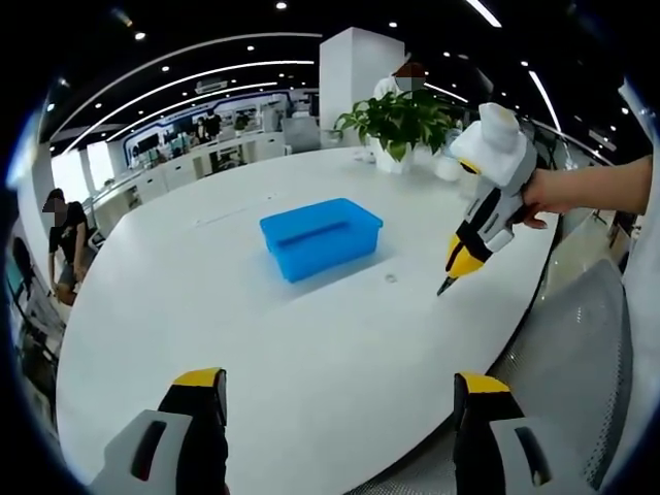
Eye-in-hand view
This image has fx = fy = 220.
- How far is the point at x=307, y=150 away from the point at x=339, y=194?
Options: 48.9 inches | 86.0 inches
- 86.0 inches
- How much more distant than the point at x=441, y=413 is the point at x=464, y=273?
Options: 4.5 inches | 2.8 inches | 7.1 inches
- 2.8 inches
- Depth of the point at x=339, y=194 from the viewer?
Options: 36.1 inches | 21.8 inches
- 21.8 inches
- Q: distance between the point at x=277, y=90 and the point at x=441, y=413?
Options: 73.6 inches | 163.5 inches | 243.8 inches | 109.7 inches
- 243.8 inches
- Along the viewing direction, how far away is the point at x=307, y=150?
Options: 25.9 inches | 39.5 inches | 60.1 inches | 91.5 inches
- 91.5 inches
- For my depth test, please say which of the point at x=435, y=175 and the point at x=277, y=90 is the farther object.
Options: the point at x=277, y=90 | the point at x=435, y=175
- the point at x=277, y=90
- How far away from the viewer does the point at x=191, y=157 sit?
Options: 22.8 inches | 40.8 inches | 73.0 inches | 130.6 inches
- 73.0 inches
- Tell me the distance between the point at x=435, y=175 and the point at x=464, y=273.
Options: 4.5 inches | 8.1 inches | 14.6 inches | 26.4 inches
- 26.4 inches
